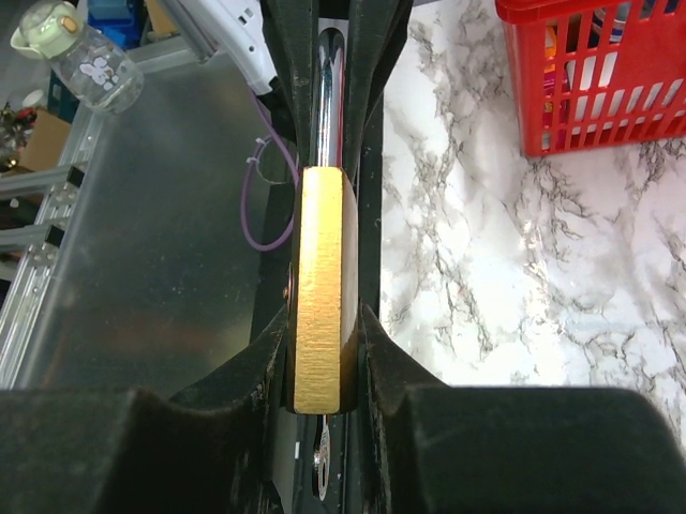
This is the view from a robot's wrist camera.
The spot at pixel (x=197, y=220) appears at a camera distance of 61.6cm.
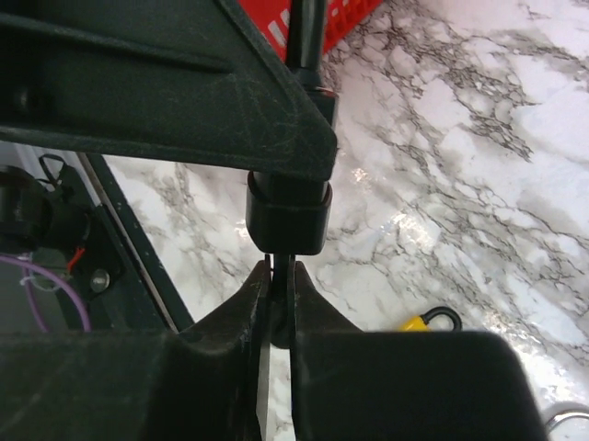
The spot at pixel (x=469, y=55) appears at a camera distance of 36.9cm.
